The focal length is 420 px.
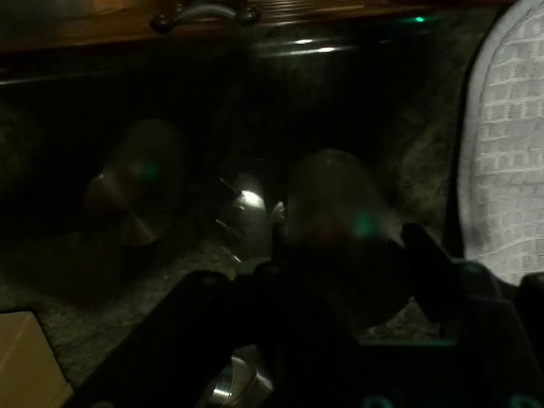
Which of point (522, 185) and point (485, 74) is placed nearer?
point (485, 74)

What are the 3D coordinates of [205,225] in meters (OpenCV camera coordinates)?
(-0.051, 0.017, 0.323)

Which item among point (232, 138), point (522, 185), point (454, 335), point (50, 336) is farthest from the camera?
point (50, 336)

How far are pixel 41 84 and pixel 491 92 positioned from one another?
29.9 centimetres

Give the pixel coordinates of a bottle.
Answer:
[334,192]

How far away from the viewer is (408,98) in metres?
0.290

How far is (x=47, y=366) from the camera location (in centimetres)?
35.1

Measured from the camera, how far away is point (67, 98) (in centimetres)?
27.1

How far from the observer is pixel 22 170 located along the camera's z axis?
11.43 inches

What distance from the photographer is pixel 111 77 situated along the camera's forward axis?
269 millimetres

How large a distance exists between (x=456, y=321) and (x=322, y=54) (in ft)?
0.687

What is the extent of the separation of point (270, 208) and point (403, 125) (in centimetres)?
11.5

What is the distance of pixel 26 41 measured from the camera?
0.266 metres

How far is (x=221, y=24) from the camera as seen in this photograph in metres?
0.267

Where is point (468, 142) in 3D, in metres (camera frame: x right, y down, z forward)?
(0.142, -0.044, 0.302)

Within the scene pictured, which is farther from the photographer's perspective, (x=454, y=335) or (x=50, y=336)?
(x=50, y=336)

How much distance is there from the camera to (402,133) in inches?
11.88
